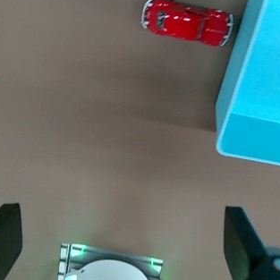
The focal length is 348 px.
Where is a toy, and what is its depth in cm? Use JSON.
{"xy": [187, 21], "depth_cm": 42.1}
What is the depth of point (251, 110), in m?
0.51
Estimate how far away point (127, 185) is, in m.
0.58
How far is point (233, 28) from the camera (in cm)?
46.1
